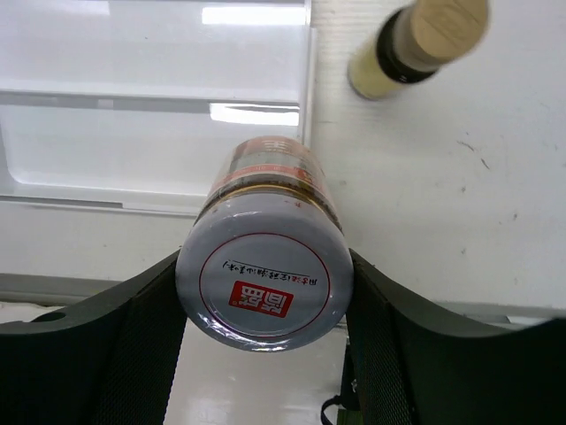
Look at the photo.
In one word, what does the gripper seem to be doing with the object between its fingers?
Grasping

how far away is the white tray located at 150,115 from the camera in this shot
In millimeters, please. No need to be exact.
283 mm.

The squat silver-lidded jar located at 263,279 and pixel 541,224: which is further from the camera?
Pixel 541,224.

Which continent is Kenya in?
Africa

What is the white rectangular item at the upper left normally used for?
Holding or carrying things

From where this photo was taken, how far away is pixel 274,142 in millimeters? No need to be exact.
173 mm.

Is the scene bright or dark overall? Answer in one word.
Bright

